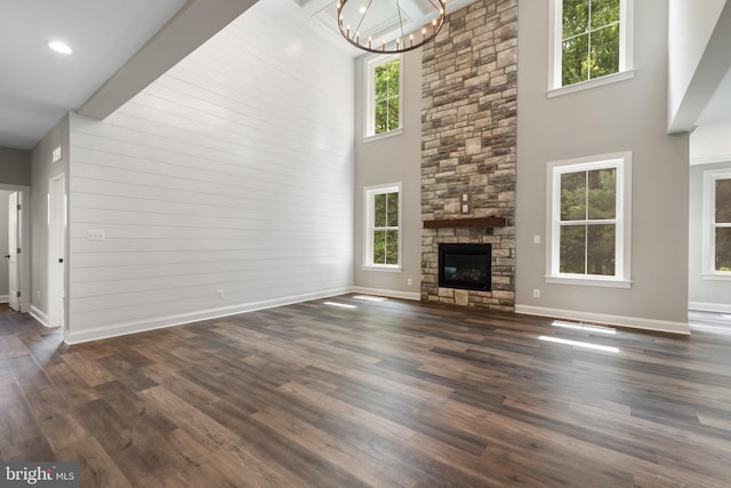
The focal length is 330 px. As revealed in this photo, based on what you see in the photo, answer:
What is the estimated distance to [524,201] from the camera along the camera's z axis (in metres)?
5.23

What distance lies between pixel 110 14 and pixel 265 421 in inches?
111

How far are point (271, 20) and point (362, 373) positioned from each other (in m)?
5.83

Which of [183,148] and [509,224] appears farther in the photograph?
[509,224]

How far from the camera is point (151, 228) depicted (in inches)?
163

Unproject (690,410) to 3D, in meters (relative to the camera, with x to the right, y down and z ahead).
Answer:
(2.19, 1.13, 2.21)

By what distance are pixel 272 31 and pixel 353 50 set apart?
208 cm

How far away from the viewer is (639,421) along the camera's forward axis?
2.07m

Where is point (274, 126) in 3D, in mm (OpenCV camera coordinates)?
(-1557, -2018, 5602)

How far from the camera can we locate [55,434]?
191 cm

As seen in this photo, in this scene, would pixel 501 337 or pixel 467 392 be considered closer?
pixel 467 392

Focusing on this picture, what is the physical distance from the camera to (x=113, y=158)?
12.6 ft

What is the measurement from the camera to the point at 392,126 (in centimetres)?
695

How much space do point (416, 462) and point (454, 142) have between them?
5.36 metres

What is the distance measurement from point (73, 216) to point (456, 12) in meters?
6.66

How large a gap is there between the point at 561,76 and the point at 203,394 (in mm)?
6195

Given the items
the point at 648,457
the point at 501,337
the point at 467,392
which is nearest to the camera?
the point at 648,457

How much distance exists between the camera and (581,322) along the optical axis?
455 centimetres

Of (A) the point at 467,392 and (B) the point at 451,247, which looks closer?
(A) the point at 467,392

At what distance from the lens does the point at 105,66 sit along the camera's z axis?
9.11 ft

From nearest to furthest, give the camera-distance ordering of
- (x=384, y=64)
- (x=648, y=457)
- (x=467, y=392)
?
(x=648, y=457) < (x=467, y=392) < (x=384, y=64)

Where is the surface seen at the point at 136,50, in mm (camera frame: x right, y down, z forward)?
(-1757, -1481, 2506)

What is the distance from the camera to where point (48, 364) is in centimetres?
302
